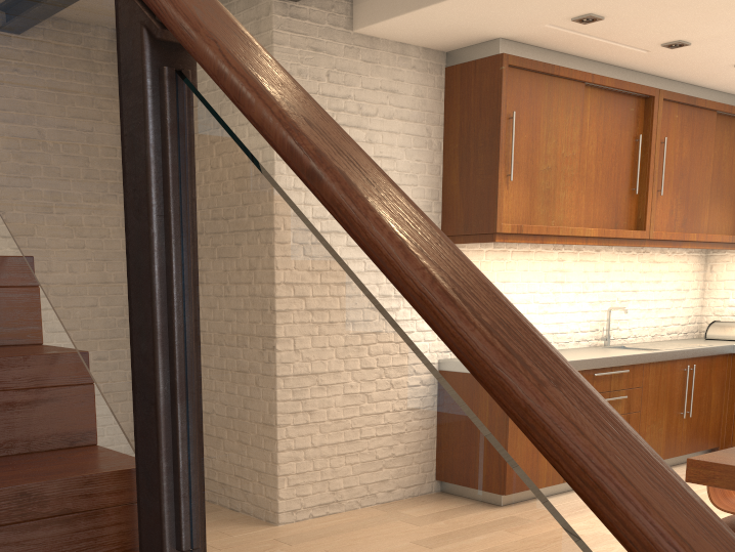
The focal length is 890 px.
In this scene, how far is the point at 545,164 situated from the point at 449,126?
2.13 ft

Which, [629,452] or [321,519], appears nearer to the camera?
[629,452]

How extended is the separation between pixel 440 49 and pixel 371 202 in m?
5.07

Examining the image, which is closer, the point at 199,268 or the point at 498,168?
the point at 199,268

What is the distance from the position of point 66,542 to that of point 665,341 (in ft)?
22.7

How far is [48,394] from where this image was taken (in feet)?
5.53

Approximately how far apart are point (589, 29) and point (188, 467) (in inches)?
186

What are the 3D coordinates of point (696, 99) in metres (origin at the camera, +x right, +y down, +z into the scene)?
(2.38, -1.23, 7.09)

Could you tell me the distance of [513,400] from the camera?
842mm

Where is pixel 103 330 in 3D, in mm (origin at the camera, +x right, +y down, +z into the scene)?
(-470, 93, 1583)

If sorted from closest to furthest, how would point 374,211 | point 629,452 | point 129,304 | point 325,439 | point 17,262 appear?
point 629,452, point 374,211, point 325,439, point 129,304, point 17,262

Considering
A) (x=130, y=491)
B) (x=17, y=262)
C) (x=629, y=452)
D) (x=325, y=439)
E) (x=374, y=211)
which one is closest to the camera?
(x=629, y=452)

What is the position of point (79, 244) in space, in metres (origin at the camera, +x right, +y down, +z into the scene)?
(-0.53, -0.06, 1.65)

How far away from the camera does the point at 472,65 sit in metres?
5.81

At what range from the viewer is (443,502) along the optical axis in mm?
968

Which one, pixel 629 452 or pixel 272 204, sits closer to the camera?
pixel 629 452

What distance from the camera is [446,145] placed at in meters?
5.95

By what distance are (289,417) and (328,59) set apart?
4385 millimetres

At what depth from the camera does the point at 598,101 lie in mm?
6410

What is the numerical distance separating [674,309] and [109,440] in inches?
191

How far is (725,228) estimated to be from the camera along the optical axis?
7.62 m

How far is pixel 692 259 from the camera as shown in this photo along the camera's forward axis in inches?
317

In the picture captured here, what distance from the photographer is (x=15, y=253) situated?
564 centimetres
